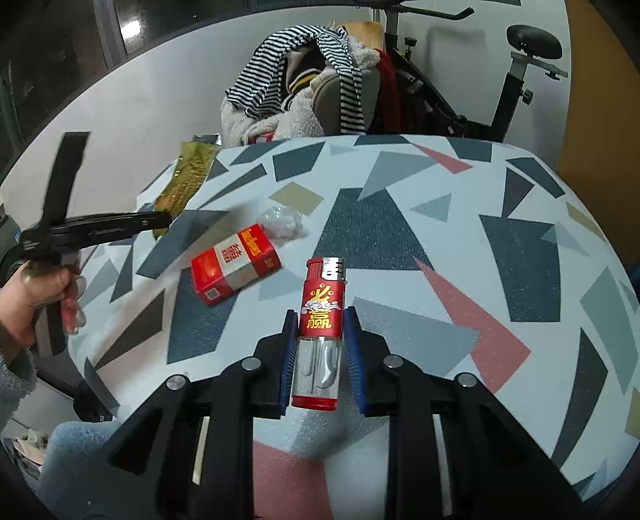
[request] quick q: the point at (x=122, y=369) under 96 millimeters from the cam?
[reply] No
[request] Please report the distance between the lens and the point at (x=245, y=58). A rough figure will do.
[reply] It's 821 millimeters away.
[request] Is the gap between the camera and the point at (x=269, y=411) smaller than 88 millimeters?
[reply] Yes
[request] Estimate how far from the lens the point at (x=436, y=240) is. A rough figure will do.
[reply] Its depth is about 231 millimeters.
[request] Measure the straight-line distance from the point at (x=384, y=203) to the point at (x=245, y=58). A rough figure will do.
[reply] Looks like 1085 millimeters.
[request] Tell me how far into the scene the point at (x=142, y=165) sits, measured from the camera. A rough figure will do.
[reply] I'd say 864 millimeters.
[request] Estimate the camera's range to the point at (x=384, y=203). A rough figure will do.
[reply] Its depth is about 288 millimeters.
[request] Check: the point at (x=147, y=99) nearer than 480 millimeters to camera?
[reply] No
